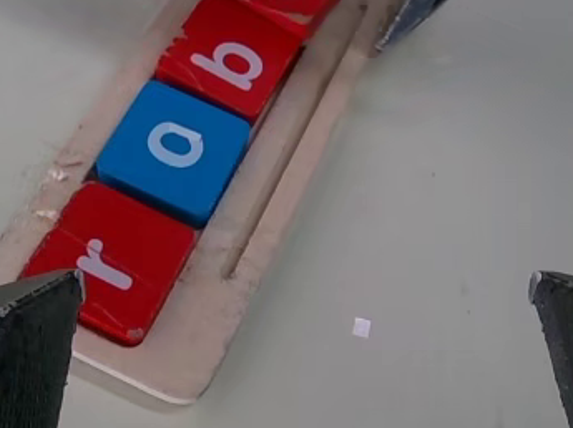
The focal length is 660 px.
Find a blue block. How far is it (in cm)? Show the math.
Location: (173, 151)
Opposite edges: (119, 124), (229, 178)
Size in the image = √((229 − 119)² + (178 − 124)²) = 123 px
Real size ≈ 3.2 cm
Distance = focal length × real size / size in the image = 660 × 3.2 / 123 = 17.2 cm
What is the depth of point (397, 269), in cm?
17.5
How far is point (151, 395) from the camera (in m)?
0.151
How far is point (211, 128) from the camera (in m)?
0.172
